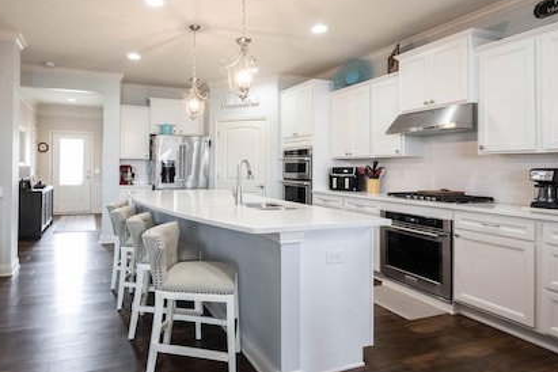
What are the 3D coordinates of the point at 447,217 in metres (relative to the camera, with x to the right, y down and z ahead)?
(1.35, 0.25, 3.17)

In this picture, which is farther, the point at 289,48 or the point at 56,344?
the point at 289,48

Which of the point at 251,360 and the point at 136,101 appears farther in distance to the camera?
the point at 136,101

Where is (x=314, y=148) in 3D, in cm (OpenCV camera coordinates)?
(42, -52, 467)

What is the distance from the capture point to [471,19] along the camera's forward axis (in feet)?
11.5

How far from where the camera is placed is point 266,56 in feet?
14.3

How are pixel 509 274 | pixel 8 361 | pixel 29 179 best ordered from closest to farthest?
pixel 8 361 < pixel 509 274 < pixel 29 179

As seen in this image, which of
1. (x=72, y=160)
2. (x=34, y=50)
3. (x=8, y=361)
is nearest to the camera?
(x=8, y=361)

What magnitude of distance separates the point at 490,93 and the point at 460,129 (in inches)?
16.6

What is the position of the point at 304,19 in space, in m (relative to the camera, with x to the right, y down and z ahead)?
(0.23, -1.65, 3.30)

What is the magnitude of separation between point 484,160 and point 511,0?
138cm

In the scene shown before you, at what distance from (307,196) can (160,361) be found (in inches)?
119

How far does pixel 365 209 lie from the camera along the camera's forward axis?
3.90 meters

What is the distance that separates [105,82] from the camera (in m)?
4.64

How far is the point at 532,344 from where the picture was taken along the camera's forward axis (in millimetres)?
2789

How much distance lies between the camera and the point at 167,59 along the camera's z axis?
4177 mm

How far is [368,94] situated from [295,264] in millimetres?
2948

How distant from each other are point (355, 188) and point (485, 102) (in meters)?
1.71

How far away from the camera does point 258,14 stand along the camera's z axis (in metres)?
3.09

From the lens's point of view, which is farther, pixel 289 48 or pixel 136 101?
pixel 136 101

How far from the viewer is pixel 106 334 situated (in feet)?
7.50

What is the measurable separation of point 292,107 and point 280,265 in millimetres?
3542

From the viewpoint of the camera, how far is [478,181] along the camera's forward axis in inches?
140
